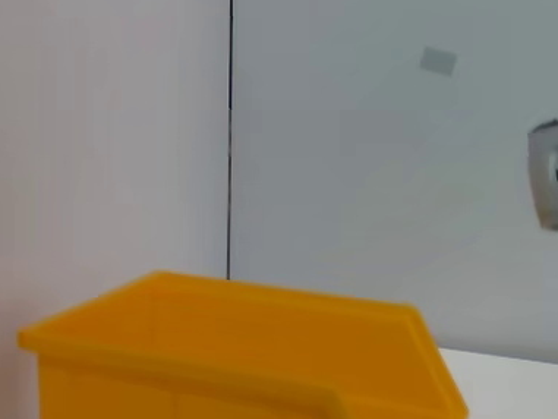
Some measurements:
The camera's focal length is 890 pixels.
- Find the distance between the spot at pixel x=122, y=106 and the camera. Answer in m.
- 0.687m
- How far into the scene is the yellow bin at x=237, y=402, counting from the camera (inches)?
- 17.3in
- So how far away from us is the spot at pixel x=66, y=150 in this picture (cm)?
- 62.7cm
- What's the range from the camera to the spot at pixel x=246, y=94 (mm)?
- 849mm
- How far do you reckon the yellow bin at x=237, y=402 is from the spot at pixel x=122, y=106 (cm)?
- 31.9cm
